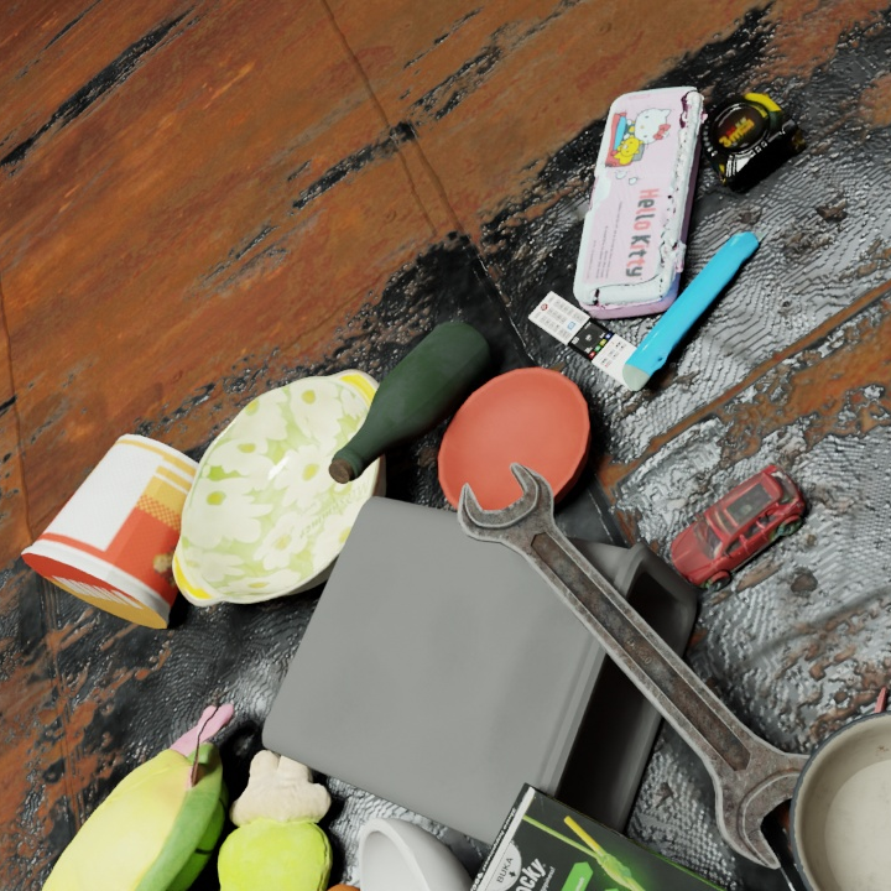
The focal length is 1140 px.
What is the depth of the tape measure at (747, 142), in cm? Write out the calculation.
Edges: (710, 164), (785, 110)
Real span parallel to the image plane: about 6.9 cm
Span in pixels = sqrt((785 - 710)^2 + (164 - 110)^2) = 92 px
Distance = focal length * real span / span in pixels = 1140 * 6.9 / 92 = 85.5 cm
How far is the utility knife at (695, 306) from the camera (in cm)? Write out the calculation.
Edges: (750, 232), (626, 386)
Real span parallel to the image plane: about 14.1 cm
Span in pixels = sqrt((750 - 626)^2 + (386 - 232)^2) = 198 px
Distance = focal length * real span / span in pixels = 1140 * 14.1 / 198 = 81.2 cm
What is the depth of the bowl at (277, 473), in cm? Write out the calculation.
Edges: (358, 370), (200, 606)
Real span parallel to the image plane: about 22.2 cm
Span in pixels = sqrt((358 - 200)^2 + (606 - 370)^2) = 284 px
Distance = focal length * real span / span in pixels = 1140 * 22.2 / 284 = 89.1 cm
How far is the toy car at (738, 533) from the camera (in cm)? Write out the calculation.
Edges: (679, 572), (796, 485)
Real span parallel to the image plane: about 9.1 cm
Span in pixels = sqrt((796 - 679)^2 + (572 - 485)^2) = 146 px
Distance = focal length * real span / span in pixels = 1140 * 9.1 / 146 = 71.1 cm
